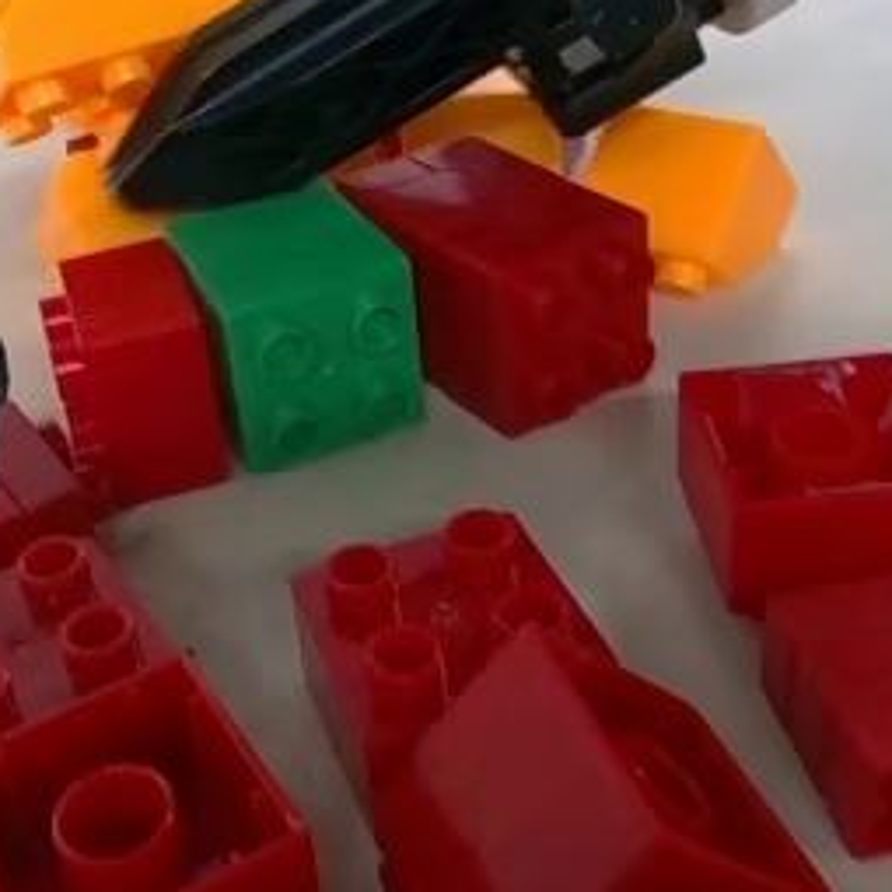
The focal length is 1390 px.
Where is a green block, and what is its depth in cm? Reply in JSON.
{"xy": [313, 323], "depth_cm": 20.4}
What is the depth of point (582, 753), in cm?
12.5
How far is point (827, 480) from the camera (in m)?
0.170
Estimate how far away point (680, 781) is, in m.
0.138
